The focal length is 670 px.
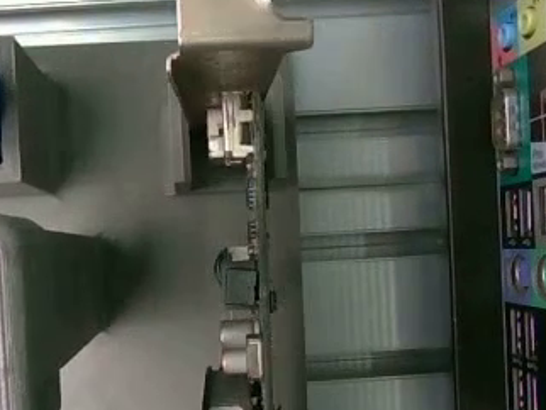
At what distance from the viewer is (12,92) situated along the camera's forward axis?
16.9cm

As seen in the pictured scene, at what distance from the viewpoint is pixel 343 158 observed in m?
0.225

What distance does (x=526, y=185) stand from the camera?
0.193 meters

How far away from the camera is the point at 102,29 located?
0.715 feet

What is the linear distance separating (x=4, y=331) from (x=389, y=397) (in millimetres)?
173

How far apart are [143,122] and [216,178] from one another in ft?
0.097

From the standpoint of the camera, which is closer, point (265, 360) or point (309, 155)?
point (265, 360)

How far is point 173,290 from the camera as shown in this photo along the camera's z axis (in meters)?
0.210

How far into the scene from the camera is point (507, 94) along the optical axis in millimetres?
199

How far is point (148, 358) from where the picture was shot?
20.8cm

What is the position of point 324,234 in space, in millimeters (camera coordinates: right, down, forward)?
(17, 10, 223)

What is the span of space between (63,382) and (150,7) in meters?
0.124

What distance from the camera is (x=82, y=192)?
20.9 cm

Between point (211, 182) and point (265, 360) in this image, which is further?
point (211, 182)

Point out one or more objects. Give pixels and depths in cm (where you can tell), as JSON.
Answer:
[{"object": "gpu", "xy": [258, 293], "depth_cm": 14.9}, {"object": "notched grey post", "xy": [229, 14]}]

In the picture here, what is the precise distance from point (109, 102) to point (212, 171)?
0.040m

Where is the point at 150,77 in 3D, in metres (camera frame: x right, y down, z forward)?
(-0.039, -0.040, 0.213)
